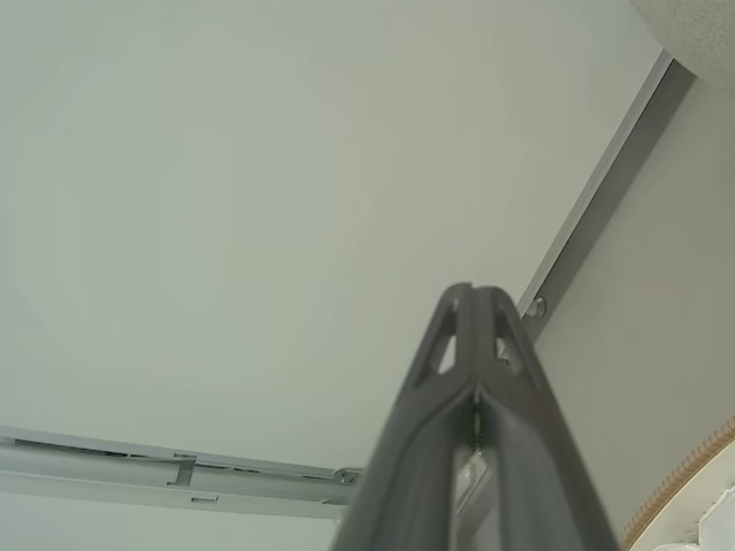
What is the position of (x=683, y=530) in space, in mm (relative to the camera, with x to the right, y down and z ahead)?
(257, 210, 433)

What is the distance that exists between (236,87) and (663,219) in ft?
1.82

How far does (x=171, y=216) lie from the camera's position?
75.8 centimetres

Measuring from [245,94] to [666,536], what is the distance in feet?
2.04

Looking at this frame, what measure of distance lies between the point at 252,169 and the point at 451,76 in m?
0.27

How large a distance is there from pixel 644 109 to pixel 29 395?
973mm

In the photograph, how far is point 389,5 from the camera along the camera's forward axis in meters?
0.62

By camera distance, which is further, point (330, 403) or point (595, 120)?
point (330, 403)

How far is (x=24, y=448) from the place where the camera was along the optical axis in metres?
0.87

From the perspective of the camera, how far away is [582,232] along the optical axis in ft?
2.84

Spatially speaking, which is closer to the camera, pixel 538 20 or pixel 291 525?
pixel 538 20

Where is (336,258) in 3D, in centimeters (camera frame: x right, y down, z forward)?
(-4.1, -2.4, 80.2)

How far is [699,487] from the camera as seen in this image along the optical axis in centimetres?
40.8

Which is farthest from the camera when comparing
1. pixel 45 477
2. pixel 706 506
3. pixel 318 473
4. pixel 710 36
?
pixel 318 473

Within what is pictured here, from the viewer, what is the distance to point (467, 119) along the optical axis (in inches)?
27.40

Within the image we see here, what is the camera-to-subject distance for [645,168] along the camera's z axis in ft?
2.47

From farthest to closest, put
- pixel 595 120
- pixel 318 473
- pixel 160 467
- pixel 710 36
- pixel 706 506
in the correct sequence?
pixel 318 473
pixel 160 467
pixel 595 120
pixel 706 506
pixel 710 36

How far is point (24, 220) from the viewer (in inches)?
29.40

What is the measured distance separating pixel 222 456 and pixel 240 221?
1.473ft

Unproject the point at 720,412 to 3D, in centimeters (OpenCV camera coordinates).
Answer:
(36.7, 14.5, 54.6)

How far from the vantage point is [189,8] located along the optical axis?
62.6 centimetres

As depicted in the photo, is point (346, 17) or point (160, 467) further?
point (160, 467)

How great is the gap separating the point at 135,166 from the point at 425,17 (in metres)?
0.39
